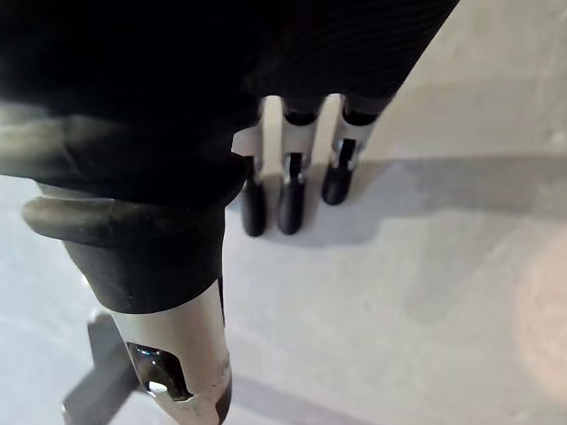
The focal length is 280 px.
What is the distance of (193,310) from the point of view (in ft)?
0.229

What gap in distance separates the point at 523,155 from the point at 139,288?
0.536 ft

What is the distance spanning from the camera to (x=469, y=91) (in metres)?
0.127

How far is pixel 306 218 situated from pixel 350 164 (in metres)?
0.038

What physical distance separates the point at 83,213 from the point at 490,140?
15.8cm

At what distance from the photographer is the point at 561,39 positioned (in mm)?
116

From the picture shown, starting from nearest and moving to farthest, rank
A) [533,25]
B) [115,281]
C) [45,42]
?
[45,42] → [115,281] → [533,25]

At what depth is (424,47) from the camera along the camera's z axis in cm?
7.4

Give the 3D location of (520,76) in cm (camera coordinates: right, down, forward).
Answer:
(10.3, -5.9, 12.2)

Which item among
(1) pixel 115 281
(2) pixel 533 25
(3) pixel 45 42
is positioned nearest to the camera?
(3) pixel 45 42

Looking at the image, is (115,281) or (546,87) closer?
(115,281)

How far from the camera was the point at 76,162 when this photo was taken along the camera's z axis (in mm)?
44

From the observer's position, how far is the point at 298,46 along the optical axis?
63mm

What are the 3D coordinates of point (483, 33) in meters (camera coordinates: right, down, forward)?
(0.085, -0.076, 0.121)

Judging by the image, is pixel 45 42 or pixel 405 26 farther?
pixel 405 26

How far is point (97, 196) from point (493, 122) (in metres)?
0.155

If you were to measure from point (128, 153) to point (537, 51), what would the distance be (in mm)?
163

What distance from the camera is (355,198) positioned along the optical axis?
0.146m

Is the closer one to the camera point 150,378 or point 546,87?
point 150,378

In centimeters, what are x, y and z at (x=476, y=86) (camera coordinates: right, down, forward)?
(8.6, -5.6, 12.6)

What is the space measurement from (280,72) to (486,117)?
0.364 feet

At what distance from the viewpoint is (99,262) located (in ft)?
0.183

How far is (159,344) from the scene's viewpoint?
0.232 ft
